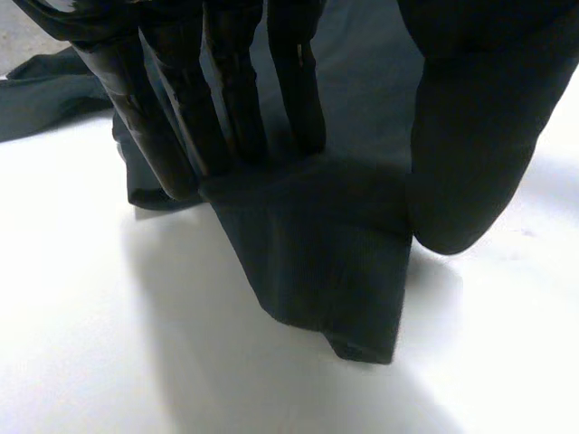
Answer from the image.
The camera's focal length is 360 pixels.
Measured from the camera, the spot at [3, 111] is thirty-one centimetres away.
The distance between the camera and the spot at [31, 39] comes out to sixty-one centimetres.
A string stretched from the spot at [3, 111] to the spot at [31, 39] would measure forty-two centimetres.
